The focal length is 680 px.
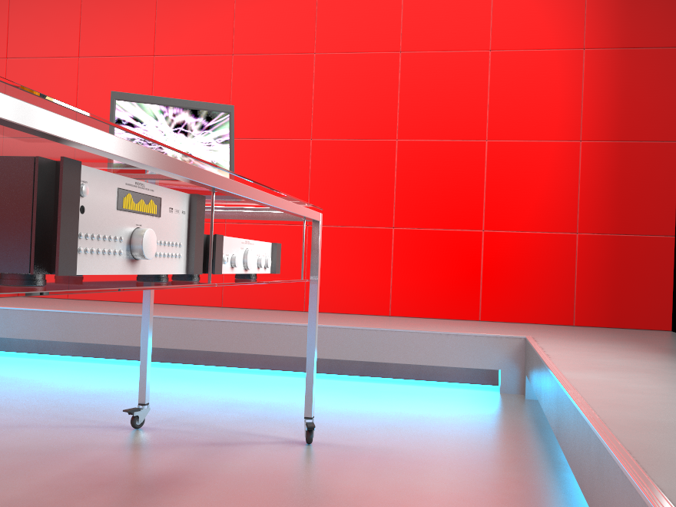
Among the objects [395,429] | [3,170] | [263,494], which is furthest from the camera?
[395,429]

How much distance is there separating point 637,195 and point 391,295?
4.68 ft

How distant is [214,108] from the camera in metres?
1.97

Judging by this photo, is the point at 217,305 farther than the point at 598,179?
Yes

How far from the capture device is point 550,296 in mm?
3664

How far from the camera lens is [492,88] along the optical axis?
3.76 metres

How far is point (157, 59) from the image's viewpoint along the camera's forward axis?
13.7ft

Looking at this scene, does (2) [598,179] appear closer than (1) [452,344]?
No

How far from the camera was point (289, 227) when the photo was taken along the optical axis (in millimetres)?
3969

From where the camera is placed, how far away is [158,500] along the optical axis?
148 centimetres

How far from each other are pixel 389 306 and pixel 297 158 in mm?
1011

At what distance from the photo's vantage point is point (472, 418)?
2.41m

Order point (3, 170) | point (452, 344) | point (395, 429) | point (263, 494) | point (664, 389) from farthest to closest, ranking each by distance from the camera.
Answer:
point (452, 344), point (395, 429), point (664, 389), point (263, 494), point (3, 170)

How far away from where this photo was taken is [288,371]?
3319 millimetres

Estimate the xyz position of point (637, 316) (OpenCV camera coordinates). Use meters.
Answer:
(1.59, 0.33, 3.57)

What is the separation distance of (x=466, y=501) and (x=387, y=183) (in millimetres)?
2516

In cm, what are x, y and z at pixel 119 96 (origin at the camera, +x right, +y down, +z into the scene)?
(-60, -43, 189)

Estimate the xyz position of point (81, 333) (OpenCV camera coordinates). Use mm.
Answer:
(-1242, 390, 3335)

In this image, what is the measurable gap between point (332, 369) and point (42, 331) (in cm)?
144

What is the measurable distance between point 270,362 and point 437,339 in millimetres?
861

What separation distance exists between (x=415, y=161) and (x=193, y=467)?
249cm

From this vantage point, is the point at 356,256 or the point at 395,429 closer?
the point at 395,429

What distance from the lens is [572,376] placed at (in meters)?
1.82
